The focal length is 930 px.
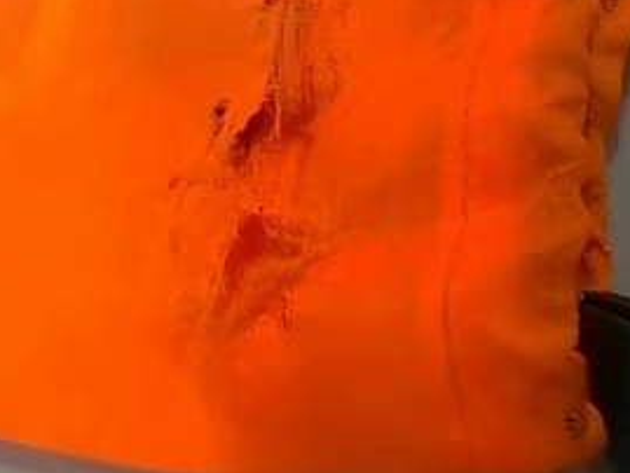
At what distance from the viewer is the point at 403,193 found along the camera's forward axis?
0.102m

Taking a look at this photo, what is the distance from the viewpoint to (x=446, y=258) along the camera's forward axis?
9.7 cm

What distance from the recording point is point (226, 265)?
0.367 feet

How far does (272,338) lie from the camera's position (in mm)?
105

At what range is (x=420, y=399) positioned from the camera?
94mm

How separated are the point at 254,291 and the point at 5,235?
64 millimetres

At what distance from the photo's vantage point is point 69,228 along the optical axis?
0.463 feet

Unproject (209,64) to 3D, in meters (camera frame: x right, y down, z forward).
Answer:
(-0.015, -0.024, 0.127)

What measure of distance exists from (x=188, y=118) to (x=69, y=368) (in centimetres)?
4.0

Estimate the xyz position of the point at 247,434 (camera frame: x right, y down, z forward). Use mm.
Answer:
(-8, 23, 108)

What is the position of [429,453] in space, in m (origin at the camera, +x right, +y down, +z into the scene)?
(0.011, 0.022, 0.095)

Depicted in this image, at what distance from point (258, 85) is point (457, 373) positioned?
0.152ft

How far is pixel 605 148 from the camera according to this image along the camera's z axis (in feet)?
0.368

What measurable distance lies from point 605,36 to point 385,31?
24mm

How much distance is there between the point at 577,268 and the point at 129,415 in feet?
0.195

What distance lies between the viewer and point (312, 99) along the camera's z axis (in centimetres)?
11.3

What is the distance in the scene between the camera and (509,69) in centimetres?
10.1

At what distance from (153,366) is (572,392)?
5.2 cm
